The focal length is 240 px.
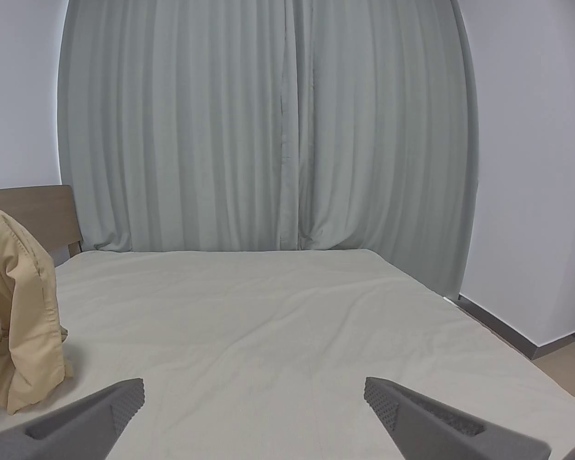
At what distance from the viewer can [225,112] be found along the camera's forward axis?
1.294 meters

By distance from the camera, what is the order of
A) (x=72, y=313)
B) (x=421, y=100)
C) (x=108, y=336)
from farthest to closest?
(x=421, y=100) > (x=72, y=313) > (x=108, y=336)

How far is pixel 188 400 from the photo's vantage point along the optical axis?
34.7 cm

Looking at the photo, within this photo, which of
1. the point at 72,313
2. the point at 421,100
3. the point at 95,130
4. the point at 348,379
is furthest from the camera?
the point at 421,100

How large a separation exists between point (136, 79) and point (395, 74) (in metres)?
1.603

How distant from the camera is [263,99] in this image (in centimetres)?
133.4

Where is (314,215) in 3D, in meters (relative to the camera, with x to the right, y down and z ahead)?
(0.170, -0.091, 1.497)

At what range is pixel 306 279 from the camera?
3.295ft

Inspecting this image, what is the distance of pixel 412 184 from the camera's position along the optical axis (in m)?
1.488

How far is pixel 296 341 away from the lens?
56.2cm

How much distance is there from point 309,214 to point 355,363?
1096 millimetres

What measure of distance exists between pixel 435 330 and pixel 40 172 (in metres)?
2.095

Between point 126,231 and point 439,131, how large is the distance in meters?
2.179

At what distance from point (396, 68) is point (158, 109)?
4.886 ft

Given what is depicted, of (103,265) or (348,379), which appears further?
(103,265)

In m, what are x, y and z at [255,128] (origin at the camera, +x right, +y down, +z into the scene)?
(-0.172, -0.595, 1.349)

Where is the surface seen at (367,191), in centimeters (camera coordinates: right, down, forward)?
(49.3, -24.2, 145.5)

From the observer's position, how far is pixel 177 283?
90.0cm

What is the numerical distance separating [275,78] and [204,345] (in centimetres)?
143.1

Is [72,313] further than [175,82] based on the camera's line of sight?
No

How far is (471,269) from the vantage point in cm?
150.5

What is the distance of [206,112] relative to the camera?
129.3cm

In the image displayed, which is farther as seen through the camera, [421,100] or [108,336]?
[421,100]
